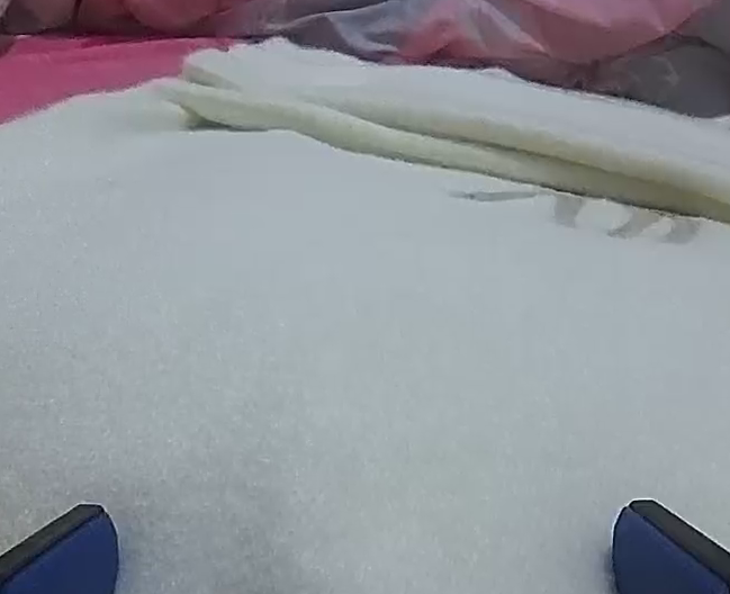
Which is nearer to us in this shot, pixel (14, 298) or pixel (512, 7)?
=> pixel (14, 298)
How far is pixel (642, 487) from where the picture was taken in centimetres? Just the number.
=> 16.7
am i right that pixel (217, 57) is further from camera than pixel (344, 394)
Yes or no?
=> Yes
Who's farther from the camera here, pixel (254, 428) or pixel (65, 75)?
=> pixel (65, 75)
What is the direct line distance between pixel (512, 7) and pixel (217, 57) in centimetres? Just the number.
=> 26.4
